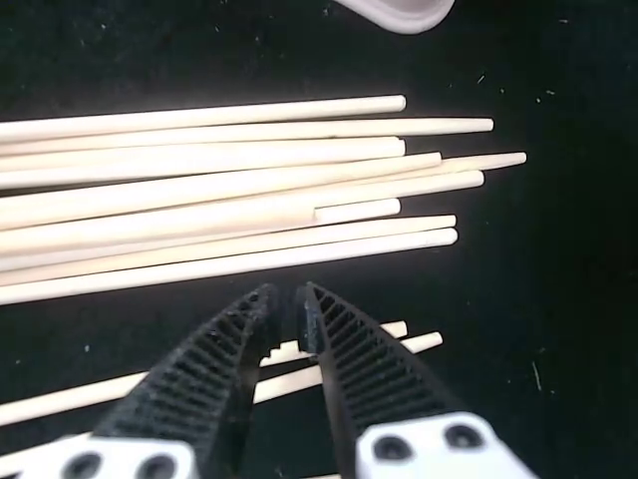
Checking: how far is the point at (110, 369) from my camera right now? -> 14.7 centimeters
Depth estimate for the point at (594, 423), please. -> 15.6 centimeters
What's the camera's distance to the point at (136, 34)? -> 16.3 centimeters
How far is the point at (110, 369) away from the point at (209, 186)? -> 6.9 centimeters
